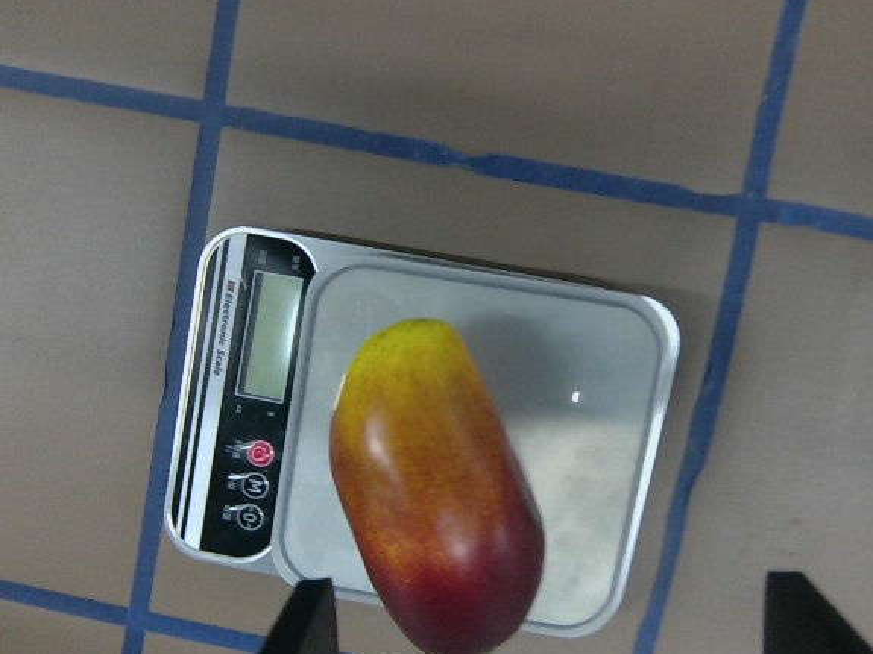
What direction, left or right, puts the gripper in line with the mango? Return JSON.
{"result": "left"}
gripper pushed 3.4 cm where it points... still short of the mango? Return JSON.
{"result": true}
